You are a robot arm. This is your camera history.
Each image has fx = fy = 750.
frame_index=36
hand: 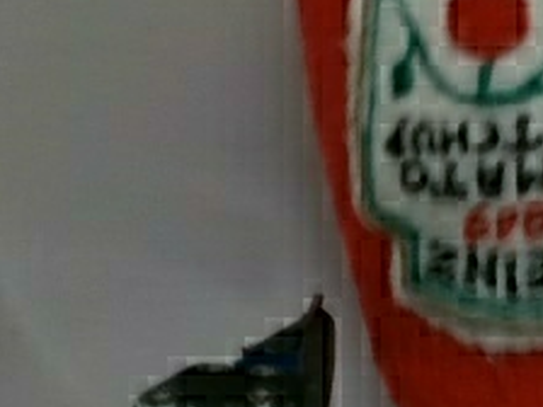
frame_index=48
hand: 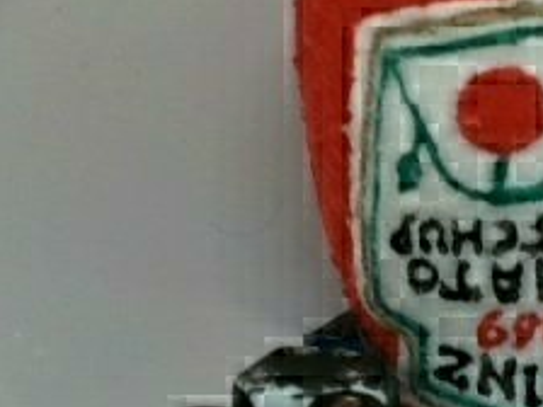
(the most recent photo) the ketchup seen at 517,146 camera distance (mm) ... 132
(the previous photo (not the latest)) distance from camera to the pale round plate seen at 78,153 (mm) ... 205
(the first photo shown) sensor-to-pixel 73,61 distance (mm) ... 203
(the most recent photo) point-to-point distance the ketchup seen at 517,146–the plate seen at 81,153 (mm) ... 109
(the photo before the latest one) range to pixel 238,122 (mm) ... 201
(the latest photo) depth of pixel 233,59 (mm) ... 186
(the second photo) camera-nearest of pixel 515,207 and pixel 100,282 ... pixel 515,207
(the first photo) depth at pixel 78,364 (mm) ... 205
